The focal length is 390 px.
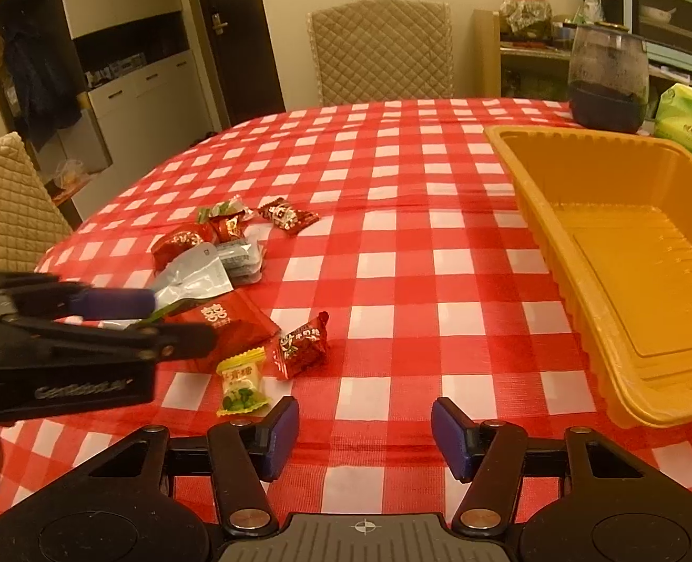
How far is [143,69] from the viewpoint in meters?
2.095

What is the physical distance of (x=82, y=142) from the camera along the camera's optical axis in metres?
1.822

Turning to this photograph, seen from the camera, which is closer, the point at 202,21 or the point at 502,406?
the point at 502,406

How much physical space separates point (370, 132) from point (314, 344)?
36.8 cm

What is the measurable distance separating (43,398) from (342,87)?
3.960ft

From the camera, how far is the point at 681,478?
0.396 feet

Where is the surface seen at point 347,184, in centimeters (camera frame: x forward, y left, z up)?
(38.8, -0.1, 9.7)

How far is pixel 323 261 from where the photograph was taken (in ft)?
0.969

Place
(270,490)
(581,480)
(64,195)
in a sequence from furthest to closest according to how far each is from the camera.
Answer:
(64,195) → (270,490) → (581,480)

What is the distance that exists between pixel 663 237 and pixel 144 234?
50.8 cm

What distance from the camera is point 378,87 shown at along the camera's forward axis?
1106 millimetres

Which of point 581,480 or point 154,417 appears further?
point 154,417

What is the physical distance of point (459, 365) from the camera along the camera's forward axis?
0.204 metres

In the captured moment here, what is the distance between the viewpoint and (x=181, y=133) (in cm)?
260.3

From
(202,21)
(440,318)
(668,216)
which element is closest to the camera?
(440,318)

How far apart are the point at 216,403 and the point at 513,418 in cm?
16.1

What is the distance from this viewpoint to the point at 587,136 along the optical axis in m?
0.279

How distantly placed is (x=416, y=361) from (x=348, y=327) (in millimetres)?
49

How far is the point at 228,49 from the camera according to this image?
2.695 m

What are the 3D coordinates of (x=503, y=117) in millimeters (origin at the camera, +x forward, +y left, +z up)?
(497, -221, 238)

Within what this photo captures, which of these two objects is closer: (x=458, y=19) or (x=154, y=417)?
(x=154, y=417)

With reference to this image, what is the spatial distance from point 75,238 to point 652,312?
0.598m

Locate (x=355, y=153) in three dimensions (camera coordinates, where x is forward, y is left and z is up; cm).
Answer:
(45.5, -1.1, 15.3)
